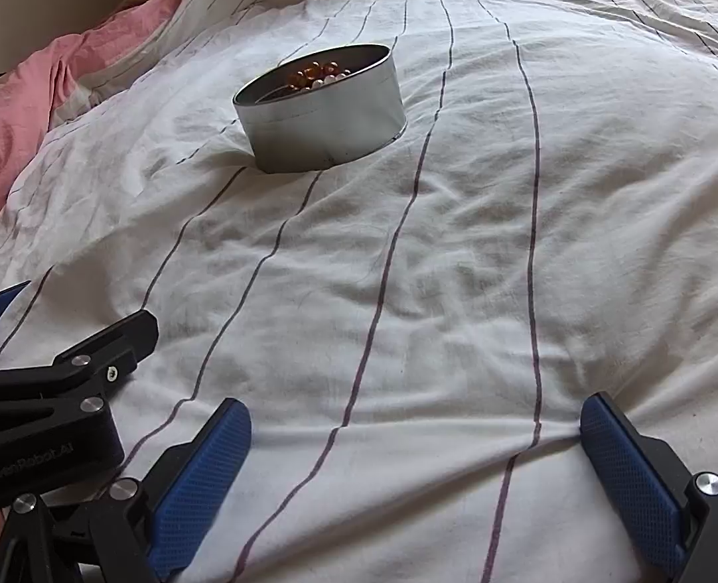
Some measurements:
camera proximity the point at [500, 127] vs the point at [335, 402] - The point at [335, 402].
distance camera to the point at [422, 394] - 4in.
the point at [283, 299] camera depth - 6in.
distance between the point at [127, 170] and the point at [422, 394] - 10in.
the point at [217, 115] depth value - 11in.
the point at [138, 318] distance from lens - 6in.
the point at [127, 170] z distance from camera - 9in.
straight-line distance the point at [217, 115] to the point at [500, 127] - 9in.
